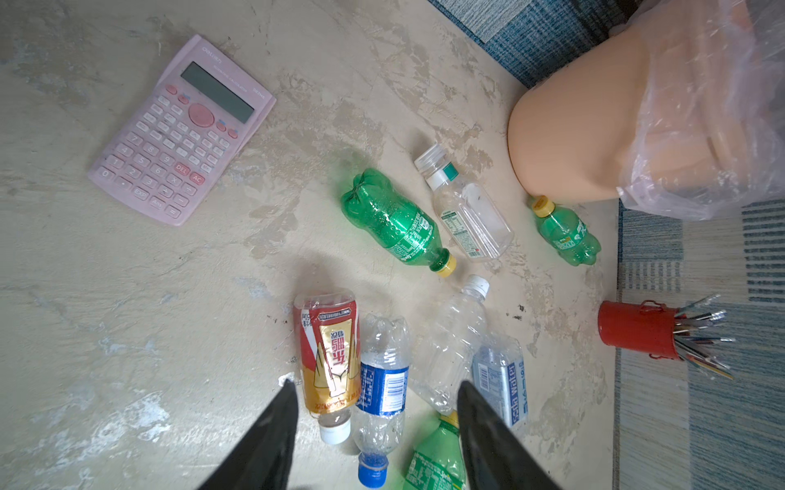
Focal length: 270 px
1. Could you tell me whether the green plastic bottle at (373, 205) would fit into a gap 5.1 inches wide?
yep
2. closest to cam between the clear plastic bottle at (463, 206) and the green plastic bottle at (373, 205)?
green plastic bottle
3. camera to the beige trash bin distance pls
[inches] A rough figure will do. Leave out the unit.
12
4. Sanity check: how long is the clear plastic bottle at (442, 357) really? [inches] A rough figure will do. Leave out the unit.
6
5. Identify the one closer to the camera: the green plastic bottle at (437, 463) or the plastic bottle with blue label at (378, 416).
plastic bottle with blue label
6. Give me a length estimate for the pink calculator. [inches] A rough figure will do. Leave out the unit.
6
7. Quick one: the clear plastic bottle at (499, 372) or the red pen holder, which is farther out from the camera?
red pen holder
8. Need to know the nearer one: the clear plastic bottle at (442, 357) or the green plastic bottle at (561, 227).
clear plastic bottle
